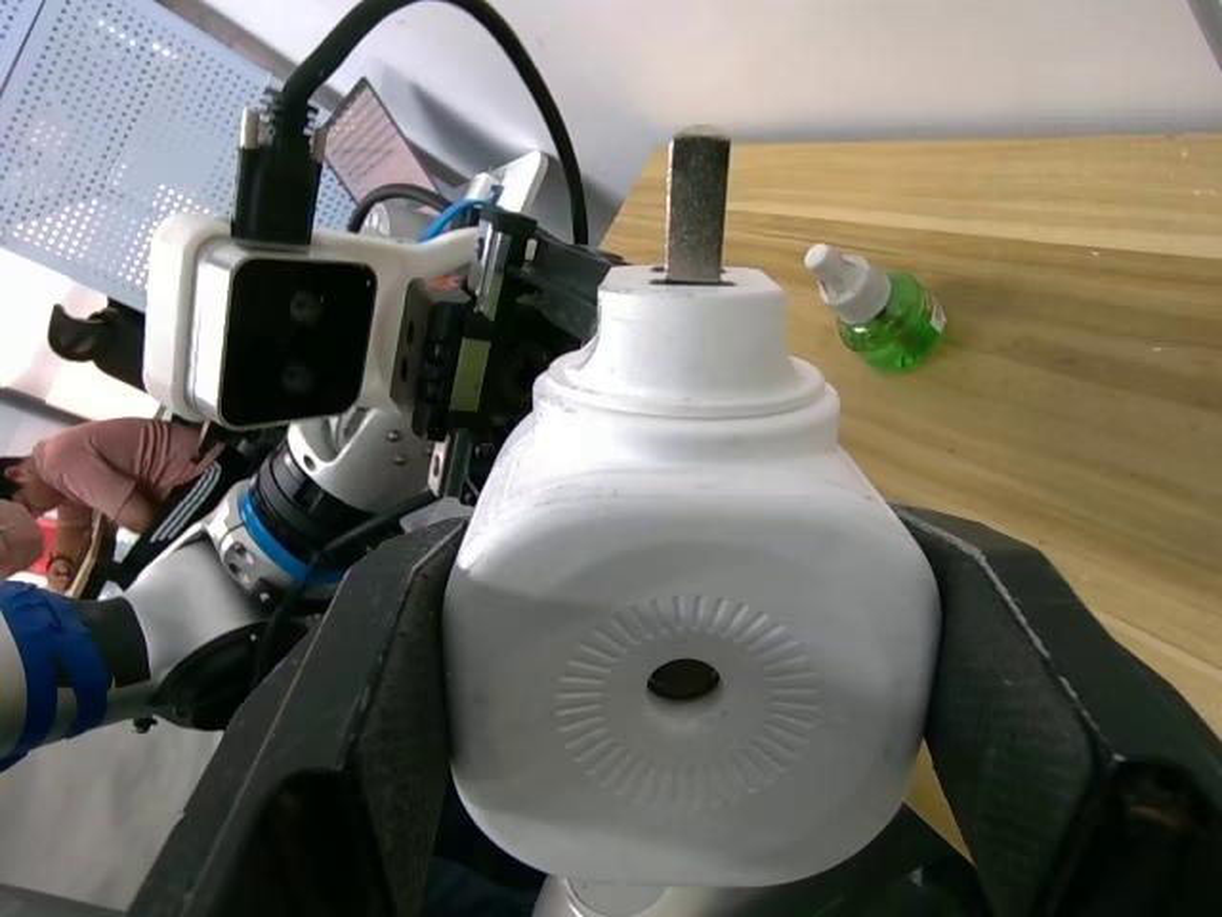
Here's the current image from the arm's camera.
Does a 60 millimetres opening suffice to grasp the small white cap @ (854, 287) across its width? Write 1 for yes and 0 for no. 1
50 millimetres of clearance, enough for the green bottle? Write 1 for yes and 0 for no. 1
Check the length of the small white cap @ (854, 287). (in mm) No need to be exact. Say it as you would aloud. Forty-five millimetres
